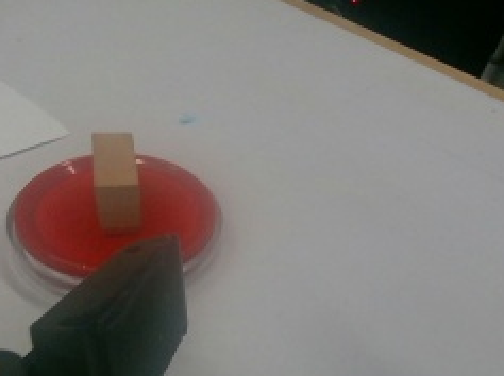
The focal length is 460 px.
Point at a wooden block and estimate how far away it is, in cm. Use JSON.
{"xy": [113, 179], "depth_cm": 16.3}
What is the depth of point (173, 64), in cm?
32.5
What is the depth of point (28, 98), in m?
0.252
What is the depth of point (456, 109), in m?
0.392
